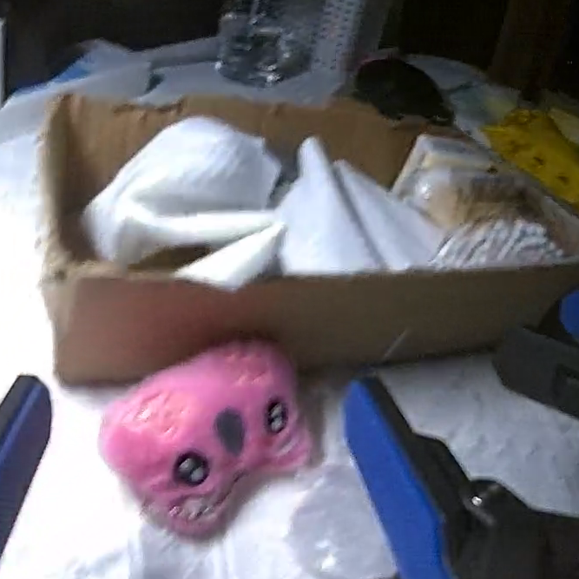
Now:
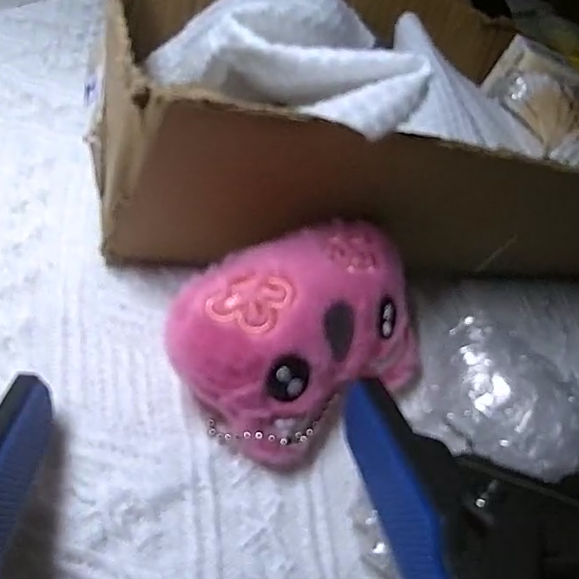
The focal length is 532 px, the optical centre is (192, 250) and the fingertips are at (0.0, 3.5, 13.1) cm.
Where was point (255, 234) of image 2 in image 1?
[170, 358]
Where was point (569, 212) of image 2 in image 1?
[457, 300]
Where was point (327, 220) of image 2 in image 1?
[227, 342]
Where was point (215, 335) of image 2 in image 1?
[132, 440]
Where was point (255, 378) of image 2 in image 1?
[164, 470]
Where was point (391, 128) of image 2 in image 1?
[251, 280]
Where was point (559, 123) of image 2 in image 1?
[453, 218]
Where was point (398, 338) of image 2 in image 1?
[290, 430]
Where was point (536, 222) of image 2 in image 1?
[424, 316]
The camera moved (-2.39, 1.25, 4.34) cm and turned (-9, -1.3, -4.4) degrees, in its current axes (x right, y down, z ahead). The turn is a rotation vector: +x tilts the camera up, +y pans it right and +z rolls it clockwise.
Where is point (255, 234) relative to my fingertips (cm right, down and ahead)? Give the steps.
Same point in image 1: (170, 358)
Lens distortion: small
With the camera's turn undone = (170, 358) rotated by (9, 1.3, 4.4) degrees = (178, 272)
Parallax in x = 178 - 255 = -77 px
Pixels from centre = 178 - 192 = -14 px
Depth = (focal length * move right - pixels from centre * move ahead) / parallax = (532 * (-2.39) - (-14) * 4.34) / (-77) = (-1271.48 - (-60.76)) / (-77) = -1210.72 / (-77) = 15.7 cm
Right of the camera = (x - centre x) * depth / focal length = (255 - 192) * 15.7 / 532 = 1.9 cm
Down from the camera = (y - centre y) * depth / focal length = (234 - 250) * 15.7 / 532 = -0.5 cm
From the fingertips = (right, down, depth) - fingertips = (1.9, -0.5, 15.7) - (0.0, 3.5, 13.1) = (1.9, -4.0, 2.6) cm
Between the fingers? no
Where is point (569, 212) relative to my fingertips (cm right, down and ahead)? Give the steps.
Same point in image 1: (457, 300)
Lens distortion: too large to triangulate
Depth by eye ~ 16.0 cm
Right of the camera ~ 13.9 cm
Down from the camera ~ -1.4 cm
From the fingertips = (right, down, depth) - fingertips = (13.9, -1.4, 16.0) - (0.0, 3.5, 13.1) = (13.9, -4.9, 2.9) cm
Between the fingers? no
